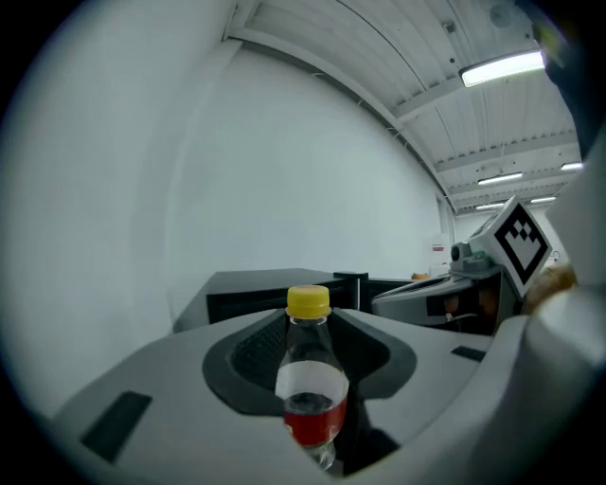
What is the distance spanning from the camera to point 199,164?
0.47 meters

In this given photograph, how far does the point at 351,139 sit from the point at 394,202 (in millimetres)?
737

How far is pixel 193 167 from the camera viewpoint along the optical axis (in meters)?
0.46

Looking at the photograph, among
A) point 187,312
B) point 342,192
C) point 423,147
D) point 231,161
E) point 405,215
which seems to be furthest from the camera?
point 423,147

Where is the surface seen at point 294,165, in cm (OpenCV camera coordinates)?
(-6.1, -40.8, 73.0)

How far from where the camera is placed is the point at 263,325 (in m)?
0.07

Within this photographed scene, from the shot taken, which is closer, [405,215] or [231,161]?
[231,161]

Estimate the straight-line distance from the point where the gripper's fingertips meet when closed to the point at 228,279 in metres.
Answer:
0.33

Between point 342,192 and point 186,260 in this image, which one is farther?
point 342,192

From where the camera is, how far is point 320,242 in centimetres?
78.2

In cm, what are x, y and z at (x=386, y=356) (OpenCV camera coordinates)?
(3.2, 4.7, 4.3)

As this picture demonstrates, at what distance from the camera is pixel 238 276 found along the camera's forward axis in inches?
16.49

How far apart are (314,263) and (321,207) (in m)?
0.32

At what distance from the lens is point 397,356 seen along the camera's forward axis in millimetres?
38

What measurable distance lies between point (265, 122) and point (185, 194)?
1.867 ft

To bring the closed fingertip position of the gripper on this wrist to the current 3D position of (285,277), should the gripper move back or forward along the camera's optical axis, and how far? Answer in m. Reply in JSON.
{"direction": "forward", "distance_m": 0.315}

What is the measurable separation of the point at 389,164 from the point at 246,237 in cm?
162.8

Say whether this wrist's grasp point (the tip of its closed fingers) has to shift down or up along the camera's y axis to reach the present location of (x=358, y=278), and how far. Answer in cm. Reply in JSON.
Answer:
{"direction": "down", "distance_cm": 5.2}

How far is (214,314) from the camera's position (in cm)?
20.9

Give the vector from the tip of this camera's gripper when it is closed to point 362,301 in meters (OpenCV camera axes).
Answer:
(0.141, 0.111, 0.239)

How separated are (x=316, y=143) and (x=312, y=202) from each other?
1.381 ft

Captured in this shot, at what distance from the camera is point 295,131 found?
2.456ft

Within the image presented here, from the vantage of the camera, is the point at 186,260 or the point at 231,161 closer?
the point at 186,260

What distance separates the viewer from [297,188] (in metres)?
0.73

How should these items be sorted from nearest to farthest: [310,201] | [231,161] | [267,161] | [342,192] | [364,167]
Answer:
[231,161]
[267,161]
[310,201]
[342,192]
[364,167]

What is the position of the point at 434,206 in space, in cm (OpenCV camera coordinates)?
(261.1, -67.1, 231.6)

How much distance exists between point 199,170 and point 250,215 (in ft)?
0.96
